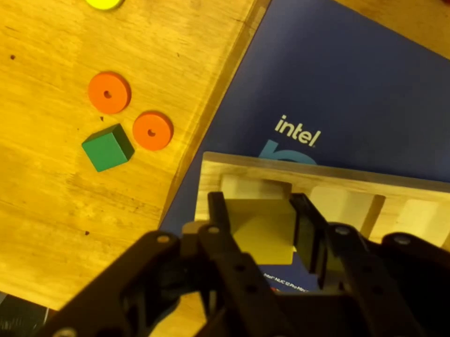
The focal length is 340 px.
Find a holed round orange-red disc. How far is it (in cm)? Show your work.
Pixel: (108, 85)
Opposite edges: (93, 77), (124, 107)
Size in the image = √((124 - 93)² + (107 - 77)²) = 43 px
True size ≈ 3.7 cm
Depth = focal length × true size / size in the image = 340 × 3.7 / 43 = 29.3 cm
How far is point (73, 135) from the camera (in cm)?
33.5
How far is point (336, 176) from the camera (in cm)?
18.5
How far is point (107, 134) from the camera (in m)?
0.307
